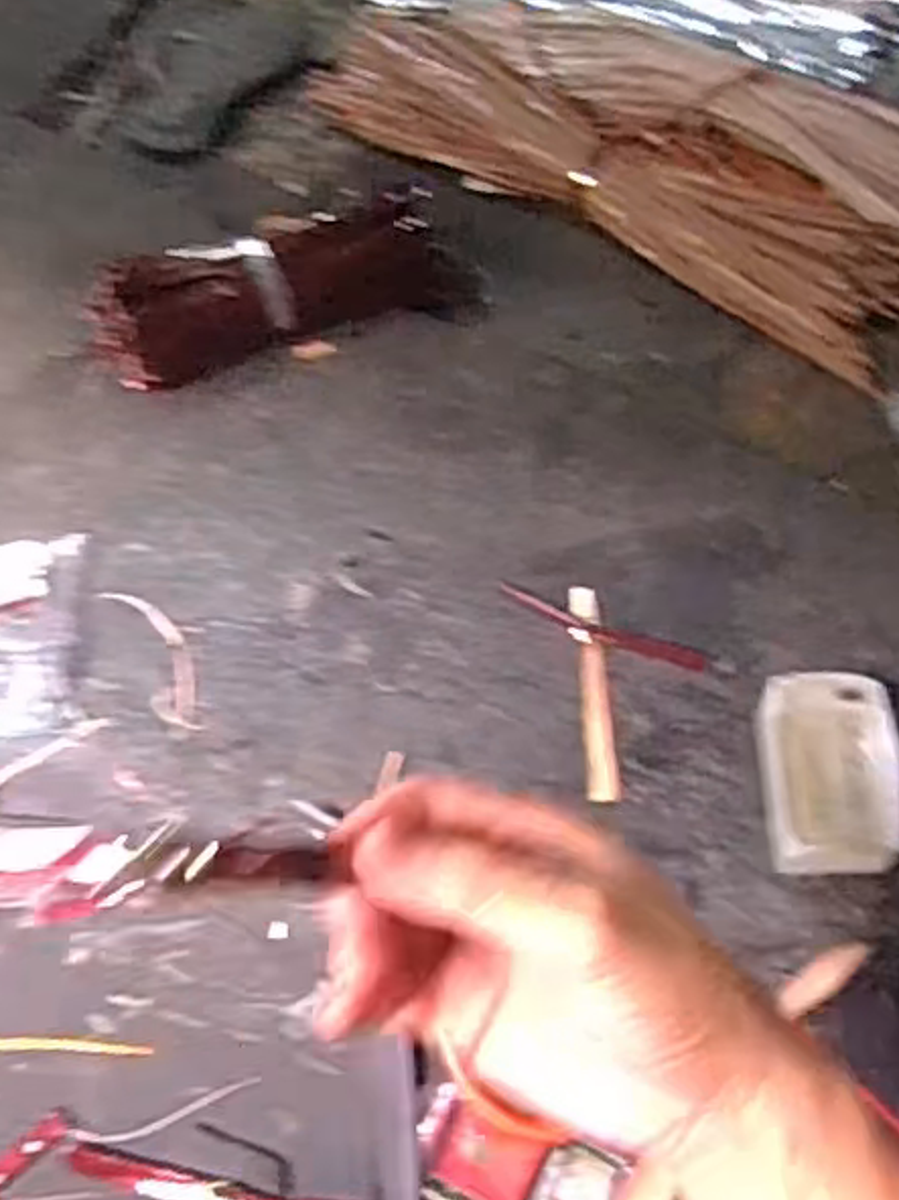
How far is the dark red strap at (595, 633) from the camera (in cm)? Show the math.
Edges: (501, 592), (714, 669)
True size ~ 14.2 cm
Size in pixels = sqrt((714 - 501)**2 + (669 - 592)**2) = 226 px
Focal length ~ 1150 px
Distance = focal length * true size / size in pixels = 1150 * 14.2 / 226 = 72.3 cm
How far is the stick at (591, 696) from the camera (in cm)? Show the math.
Edges: (583, 586), (606, 805)
True size ~ 13.4 cm
Size in pixels = sqrt((606 - 583)**2 + (805 - 586)**2) = 220 px
Distance = focal length * true size / size in pixels = 1150 * 13.4 / 220 = 70.0 cm
